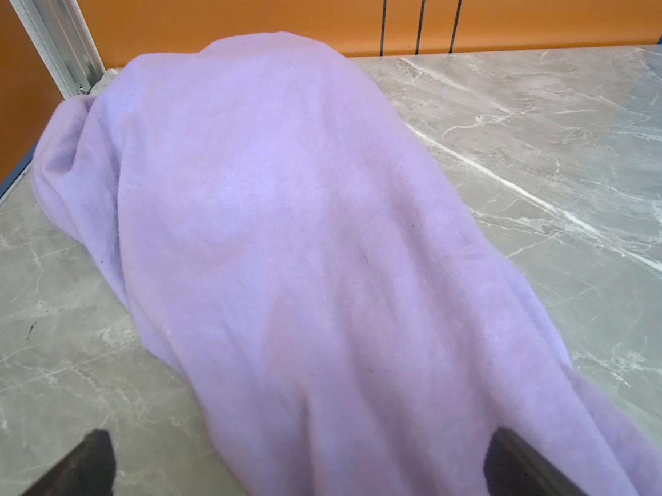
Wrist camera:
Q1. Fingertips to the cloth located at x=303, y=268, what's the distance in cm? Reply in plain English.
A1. The fingertips are 10.7 centimetres from the cloth.

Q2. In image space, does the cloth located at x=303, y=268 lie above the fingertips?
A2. Yes.

